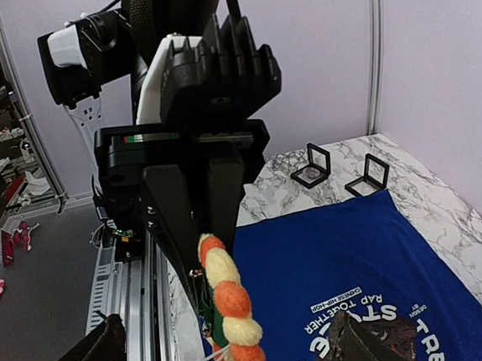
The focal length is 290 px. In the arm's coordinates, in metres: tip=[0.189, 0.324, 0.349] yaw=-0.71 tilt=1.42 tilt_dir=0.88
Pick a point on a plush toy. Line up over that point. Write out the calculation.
Plush toy: pixel (228, 318)
Where the gripper would land: (228, 336)
Gap right in the picture ~ 0.001 m
Gap up in the picture ~ 0.006 m
Picture right, in the arm's axes = (cos(yaw), sin(yaw)) = (cos(-0.71), sin(-0.71)) = (0.758, -0.652)
Picture up, in the arm's axes = (-sin(yaw), cos(yaw)) = (0.652, 0.758)
Move = gap right * picture right + gap up * picture up = 0.001 * (0.758, -0.652) + 0.006 * (0.652, 0.758) = (0.005, 0.004) m
New position = tip + move = (0.189, 0.324) + (0.005, 0.004) = (0.194, 0.328) m
Distance to move = sqrt(0.005**2 + 0.004**2) = 0.006 m
Already lined up (within 0.02 m)? 0.006 < 0.02, so yes
